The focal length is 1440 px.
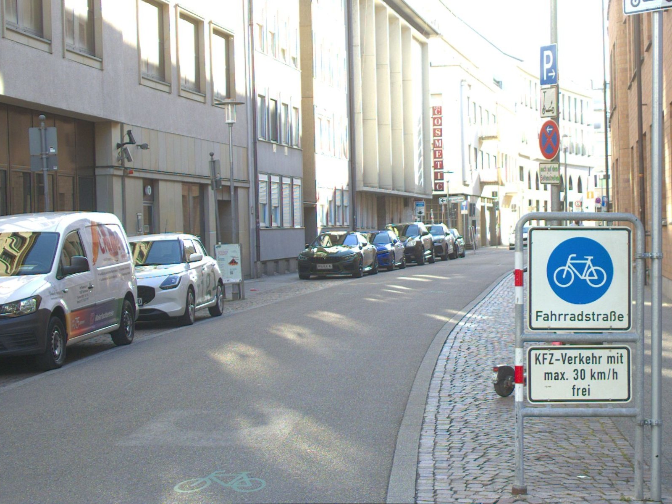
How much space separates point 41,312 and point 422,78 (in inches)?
2313

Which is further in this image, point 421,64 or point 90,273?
point 421,64

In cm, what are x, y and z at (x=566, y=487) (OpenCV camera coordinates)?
(139, 140, 863)

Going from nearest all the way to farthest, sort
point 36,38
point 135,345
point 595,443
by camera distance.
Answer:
point 595,443 → point 135,345 → point 36,38

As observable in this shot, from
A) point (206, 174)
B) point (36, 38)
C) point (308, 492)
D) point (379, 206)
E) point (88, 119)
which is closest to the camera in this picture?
point (308, 492)

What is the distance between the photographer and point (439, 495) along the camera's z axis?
8.40 metres

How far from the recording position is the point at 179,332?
21471 millimetres

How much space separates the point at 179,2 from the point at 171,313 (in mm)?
14680

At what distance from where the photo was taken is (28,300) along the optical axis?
15820 mm

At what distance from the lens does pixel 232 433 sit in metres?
10.7

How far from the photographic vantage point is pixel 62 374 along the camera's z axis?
51.8 ft

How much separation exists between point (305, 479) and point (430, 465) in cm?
94

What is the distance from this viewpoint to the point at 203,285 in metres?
23.1

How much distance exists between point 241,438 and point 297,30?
3819 centimetres

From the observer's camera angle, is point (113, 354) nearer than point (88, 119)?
Yes

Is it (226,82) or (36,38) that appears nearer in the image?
(36,38)

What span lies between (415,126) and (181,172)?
36170 millimetres

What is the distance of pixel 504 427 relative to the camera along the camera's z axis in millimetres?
11186

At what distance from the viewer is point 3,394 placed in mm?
14111

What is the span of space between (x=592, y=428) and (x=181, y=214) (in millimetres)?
24695

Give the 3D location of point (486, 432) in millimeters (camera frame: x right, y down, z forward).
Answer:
(1144, 1357, 10899)

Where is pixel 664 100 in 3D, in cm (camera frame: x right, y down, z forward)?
(693, -317, 3031)

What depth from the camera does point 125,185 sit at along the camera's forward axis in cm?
3126
